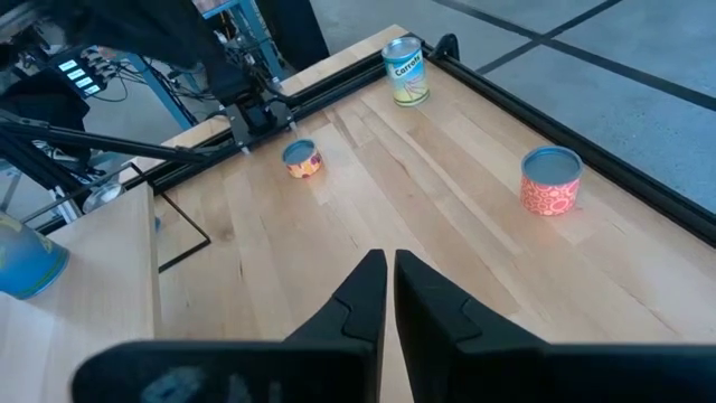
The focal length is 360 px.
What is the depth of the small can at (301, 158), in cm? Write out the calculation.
True span ≈ 6.8 cm
Edge pixels: (293, 142), (310, 175)
Apparent span = √((310 - 293)² + (175 - 142)²) = 37 px
Depth = focal length × true span / apparent span = 360 × 6.8 / 37 = 66.2 cm
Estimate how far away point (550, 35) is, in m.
2.191
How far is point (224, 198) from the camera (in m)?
0.653
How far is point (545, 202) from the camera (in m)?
0.426
